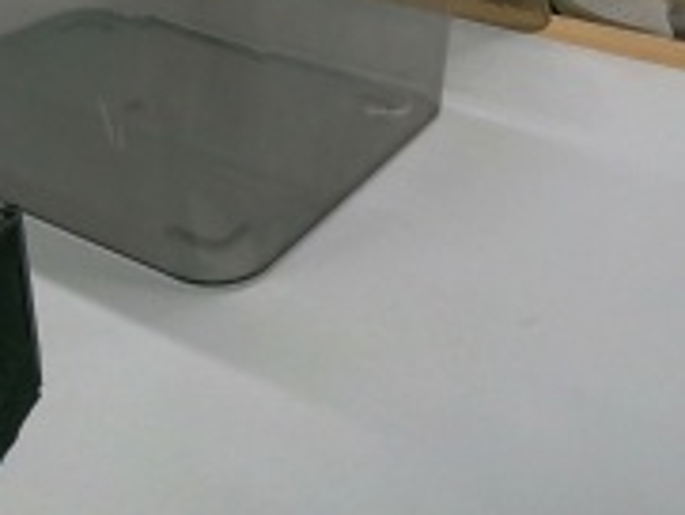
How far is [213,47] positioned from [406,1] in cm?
9.9

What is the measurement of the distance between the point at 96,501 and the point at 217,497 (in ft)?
0.091

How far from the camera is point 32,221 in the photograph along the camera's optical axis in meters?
0.282

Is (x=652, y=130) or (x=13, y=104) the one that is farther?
(x=652, y=130)

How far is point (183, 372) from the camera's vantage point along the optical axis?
22.7 cm

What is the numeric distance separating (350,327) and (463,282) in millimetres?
43

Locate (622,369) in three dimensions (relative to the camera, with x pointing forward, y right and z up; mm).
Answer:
(232, 78, -31)

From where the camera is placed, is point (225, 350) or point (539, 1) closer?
point (225, 350)

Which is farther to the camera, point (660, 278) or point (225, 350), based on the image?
point (660, 278)

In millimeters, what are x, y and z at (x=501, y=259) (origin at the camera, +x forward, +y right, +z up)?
(271, 52, 0)

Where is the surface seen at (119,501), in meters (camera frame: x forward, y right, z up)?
(0.194, -0.051, -0.056)

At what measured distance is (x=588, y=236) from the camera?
0.283 metres

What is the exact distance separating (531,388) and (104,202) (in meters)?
0.139

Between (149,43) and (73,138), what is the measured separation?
0.050 metres

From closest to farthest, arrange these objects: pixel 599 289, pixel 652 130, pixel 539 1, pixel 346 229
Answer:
pixel 599 289 < pixel 346 229 < pixel 652 130 < pixel 539 1

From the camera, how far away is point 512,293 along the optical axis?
0.258m

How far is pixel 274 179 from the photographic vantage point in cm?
24.8

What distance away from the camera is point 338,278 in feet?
0.859

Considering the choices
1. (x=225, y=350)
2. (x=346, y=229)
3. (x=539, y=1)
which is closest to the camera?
(x=225, y=350)

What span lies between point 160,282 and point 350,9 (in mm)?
103

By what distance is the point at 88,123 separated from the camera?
240mm

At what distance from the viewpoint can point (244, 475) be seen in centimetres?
20.1

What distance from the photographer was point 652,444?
212 mm
